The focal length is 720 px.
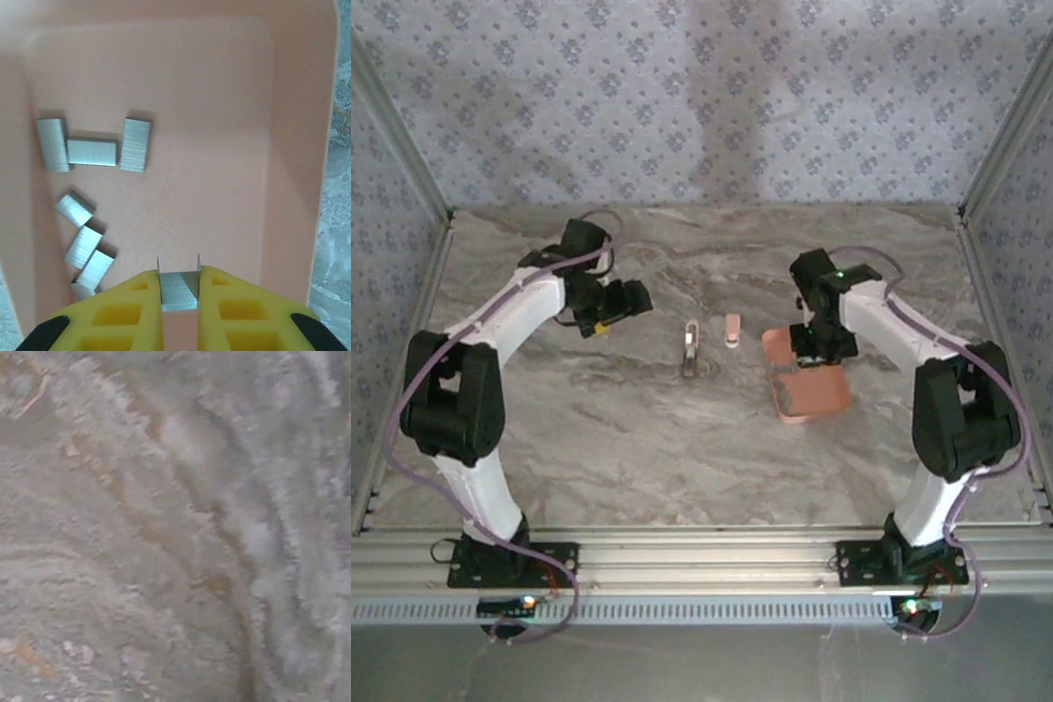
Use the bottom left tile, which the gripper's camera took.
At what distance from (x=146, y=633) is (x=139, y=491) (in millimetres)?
40

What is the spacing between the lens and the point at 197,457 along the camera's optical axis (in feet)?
0.676

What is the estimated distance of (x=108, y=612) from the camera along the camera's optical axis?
19.4 cm

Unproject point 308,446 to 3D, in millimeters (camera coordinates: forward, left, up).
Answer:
(228, -38, 23)

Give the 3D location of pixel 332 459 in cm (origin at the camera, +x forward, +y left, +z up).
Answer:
(23.4, -4.6, 1.9)

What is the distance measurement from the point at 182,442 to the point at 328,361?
0.055m

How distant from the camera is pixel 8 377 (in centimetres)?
17.2

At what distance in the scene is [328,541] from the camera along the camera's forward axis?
0.237 metres

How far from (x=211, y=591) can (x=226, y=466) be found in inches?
1.41

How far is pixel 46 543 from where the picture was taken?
182mm

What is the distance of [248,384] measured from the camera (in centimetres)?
21.3

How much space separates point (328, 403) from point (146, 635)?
0.089 metres

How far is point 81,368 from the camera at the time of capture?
18.3 centimetres

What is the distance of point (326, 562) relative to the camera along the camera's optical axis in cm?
23.8

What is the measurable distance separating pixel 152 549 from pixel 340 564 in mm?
71

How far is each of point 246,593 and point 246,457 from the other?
0.040m

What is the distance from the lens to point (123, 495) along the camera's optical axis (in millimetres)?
194

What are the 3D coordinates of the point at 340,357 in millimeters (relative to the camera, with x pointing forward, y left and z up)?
(231, -47, 49)
